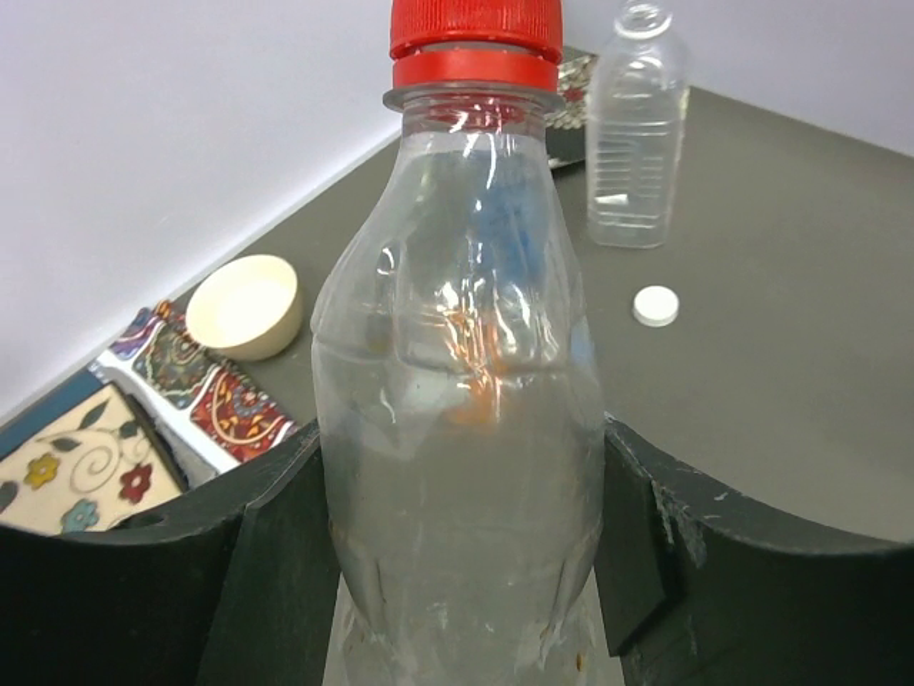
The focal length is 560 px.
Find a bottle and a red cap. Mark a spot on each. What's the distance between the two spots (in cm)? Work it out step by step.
Bottle: pixel (459, 386), depth: about 9.0 cm
Red cap: pixel (529, 25), depth: about 8.9 cm
Difference in the image plane: about 5.9 cm
Depth difference = 9.0 - 8.9 = 0.1 cm
Distance = sqrt(difference in the image plane^2 + depth difference^2) = sqrt(5.9^2 + 0.1^2) = 5.9 cm
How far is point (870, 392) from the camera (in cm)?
44.8
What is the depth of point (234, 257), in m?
0.694
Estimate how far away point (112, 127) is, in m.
0.561
